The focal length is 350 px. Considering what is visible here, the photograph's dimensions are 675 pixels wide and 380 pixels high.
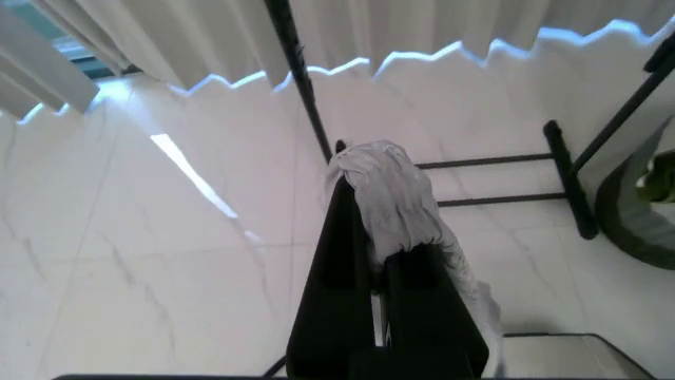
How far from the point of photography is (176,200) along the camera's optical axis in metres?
1.266

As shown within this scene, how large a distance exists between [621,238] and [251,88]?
4.532ft

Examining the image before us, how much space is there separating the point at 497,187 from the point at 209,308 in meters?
0.991

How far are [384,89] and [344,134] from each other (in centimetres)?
25.8

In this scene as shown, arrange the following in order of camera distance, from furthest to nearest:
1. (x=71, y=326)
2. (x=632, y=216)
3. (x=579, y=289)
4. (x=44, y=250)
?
1. (x=44, y=250)
2. (x=71, y=326)
3. (x=579, y=289)
4. (x=632, y=216)

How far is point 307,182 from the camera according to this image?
1217mm

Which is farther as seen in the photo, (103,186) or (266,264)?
(103,186)

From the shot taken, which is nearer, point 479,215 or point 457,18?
point 479,215

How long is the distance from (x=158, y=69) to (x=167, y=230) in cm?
71.9

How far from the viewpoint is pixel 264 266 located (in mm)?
1099

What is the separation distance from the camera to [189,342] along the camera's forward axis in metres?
1.016

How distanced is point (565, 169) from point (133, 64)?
1805 millimetres

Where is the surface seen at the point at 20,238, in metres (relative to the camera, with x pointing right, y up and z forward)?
(-1.205, -0.171, 1.288)

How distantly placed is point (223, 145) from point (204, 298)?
0.589 m

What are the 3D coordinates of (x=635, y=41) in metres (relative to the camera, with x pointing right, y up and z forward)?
(1.122, 0.569, 1.274)

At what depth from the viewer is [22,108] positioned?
157.0 cm

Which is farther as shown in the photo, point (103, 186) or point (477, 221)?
point (103, 186)

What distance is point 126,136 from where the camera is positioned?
1442 millimetres

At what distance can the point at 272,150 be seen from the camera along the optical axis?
4.268 feet

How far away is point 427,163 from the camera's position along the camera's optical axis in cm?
117.4

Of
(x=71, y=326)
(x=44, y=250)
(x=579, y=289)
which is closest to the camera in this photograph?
(x=579, y=289)

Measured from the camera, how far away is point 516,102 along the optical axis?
123.4 cm

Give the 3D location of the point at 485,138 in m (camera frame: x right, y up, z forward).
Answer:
(0.520, 0.188, 1.188)
